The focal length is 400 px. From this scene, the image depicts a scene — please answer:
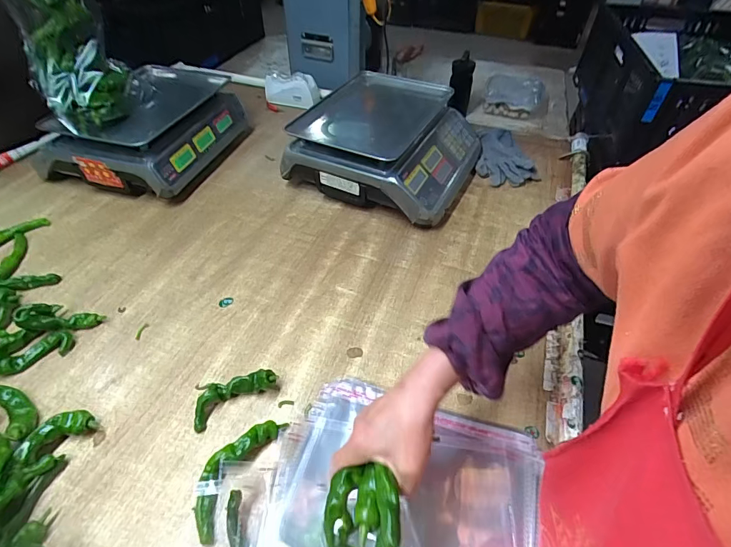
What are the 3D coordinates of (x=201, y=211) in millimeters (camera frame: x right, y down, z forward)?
(-332, -126, 808)

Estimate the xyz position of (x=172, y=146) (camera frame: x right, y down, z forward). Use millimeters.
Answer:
(-382, -251, 790)

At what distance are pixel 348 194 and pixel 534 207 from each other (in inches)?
14.75

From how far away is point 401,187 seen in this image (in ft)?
2.334

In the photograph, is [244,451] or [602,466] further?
[244,451]

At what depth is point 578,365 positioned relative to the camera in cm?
53.5

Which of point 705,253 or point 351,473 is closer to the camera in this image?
point 705,253

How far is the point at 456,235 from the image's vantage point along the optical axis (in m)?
0.748

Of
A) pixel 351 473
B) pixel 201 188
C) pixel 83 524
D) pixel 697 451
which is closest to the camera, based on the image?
pixel 697 451

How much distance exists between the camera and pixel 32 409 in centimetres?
50.6

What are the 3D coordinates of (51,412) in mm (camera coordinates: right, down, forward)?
(-398, 176, 509)

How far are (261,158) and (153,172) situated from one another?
0.257 metres

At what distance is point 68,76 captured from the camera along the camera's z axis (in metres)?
0.736

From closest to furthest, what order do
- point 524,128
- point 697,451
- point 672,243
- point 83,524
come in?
point 697,451 < point 672,243 < point 83,524 < point 524,128

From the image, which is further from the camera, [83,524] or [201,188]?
[201,188]

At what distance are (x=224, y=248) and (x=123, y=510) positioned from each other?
16.47 inches

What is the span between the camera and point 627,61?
1.000 meters

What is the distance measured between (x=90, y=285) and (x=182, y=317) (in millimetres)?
188

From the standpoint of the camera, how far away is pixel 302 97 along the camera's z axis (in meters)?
1.137

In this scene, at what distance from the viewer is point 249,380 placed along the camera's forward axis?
0.519 meters

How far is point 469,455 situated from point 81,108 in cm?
89.3

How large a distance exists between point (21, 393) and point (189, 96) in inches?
30.71

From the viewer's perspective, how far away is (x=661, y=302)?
22.5 cm
